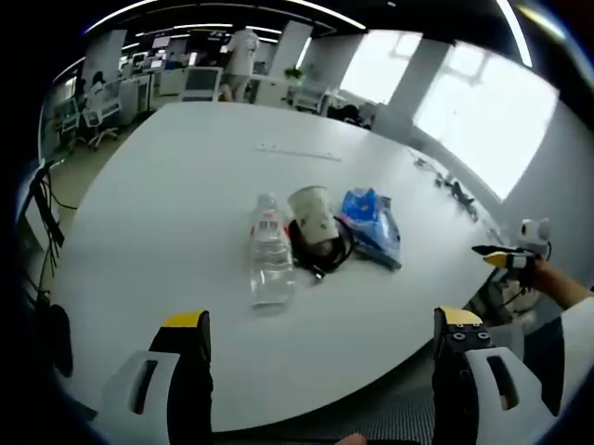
[request] I'm wondering whether the paper cup seen at (310, 204) is less wide than 20 mm. Reply YES or NO.
[reply] NO
[request] For the bottle seen at (273, 273) and the blue packet seen at (366, 212), whose distance to the camera is larger?
[reply] the blue packet
[request] At what distance from the camera does the paper cup seen at (310, 204) appear in mm?
[reply] 287 mm
[request] Let me know the length of the paper cup seen at (310, 204). Use mm.
[reply] 82 mm
